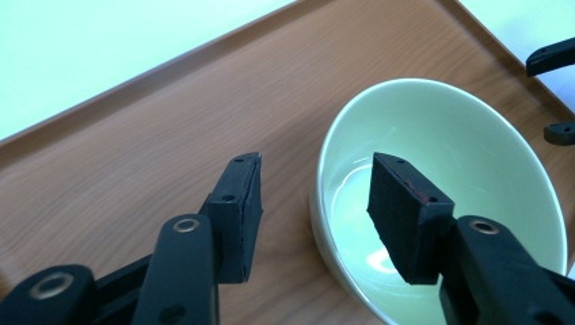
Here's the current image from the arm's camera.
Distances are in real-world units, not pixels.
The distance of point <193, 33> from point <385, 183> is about eighteen centimetres.
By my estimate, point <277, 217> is seventeen centimetres from the camera.
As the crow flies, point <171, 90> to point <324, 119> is ten centimetres.
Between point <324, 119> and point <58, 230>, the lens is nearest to point <58, 230>.
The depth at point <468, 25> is twenty-seven centimetres.
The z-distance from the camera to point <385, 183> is nine centimetres.
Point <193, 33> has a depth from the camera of twenty centimetres.
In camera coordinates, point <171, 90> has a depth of eighteen centimetres.
